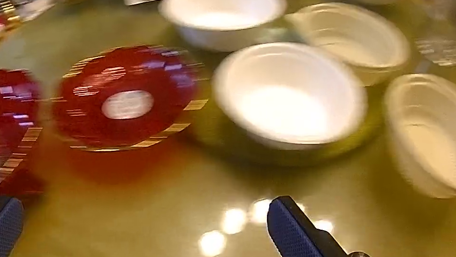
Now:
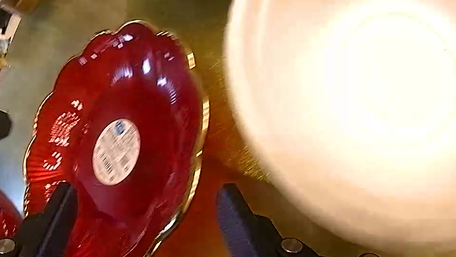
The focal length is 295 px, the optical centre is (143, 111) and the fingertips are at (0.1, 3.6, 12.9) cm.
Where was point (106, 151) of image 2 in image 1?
[116, 103]
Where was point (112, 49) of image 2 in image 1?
[159, 55]
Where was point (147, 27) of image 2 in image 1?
[186, 54]
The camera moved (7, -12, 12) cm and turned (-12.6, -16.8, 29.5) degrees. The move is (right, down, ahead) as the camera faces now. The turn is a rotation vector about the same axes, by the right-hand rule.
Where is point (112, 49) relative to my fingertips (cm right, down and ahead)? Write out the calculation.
In image 1: (159, 55)
Lens distortion: small
Without the rotation = (159, 55) rotated by (12.6, 16.8, -29.5) degrees = (198, -42)
Parallax in y = -42 - 49 = -91 px
Pixels from centre = -42 - 111 = -153 px
Depth = (focal length * move down - pixels from centre * move ahead) / parallax = (295 * (-12) - (-153) * 12) / (-91) = (-3540 - (-1836)) / (-91) = -1704 / (-91) = 18.7 cm
Right of the camera = (x - centre x) * depth / focal length = (112 - 143) * 18.7 / 295 = -2.0 cm
Down from the camera = (y - centre y) * depth / focal length = (49 - 111) * 18.7 / 295 = -3.9 cm
Offset = (right, down, depth) - fingertips = (-2.0, -3.9, 18.7) - (0.1, 3.6, 12.9) = (-2.1, -7.5, 5.8) cm
Would closing now pinch that exact spot? no
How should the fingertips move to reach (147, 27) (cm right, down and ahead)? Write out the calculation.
In image 1: (186, 54)
Lens distortion: small
Without the rotation = (186, 54) rotated by (12.6, 16.8, -29.5) degrees = (226, -63)
Parallax in y = -63 - 27 = -90 px
Pixels from centre = -63 - 111 = -174 px
Depth = (focal length * move down - pixels from centre * move ahead) / parallax = (295 * (-12) - (-174) * 12) / (-90) = (-3540 - (-2088)) / (-90) = -1452 / (-90) = 16.1 cm
Right of the camera = (x - centre x) * depth / focal length = (147 - 143) * 16.1 / 295 = 0.2 cm
Down from the camera = (y - centre y) * depth / focal length = (27 - 111) * 16.1 / 295 = -4.6 cm
Offset = (right, down, depth) - fingertips = (0.2, -4.6, 16.1) - (0.1, 3.6, 12.9) = (0.1, -8.2, 3.2) cm
Would closing now pinch that exact spot? no
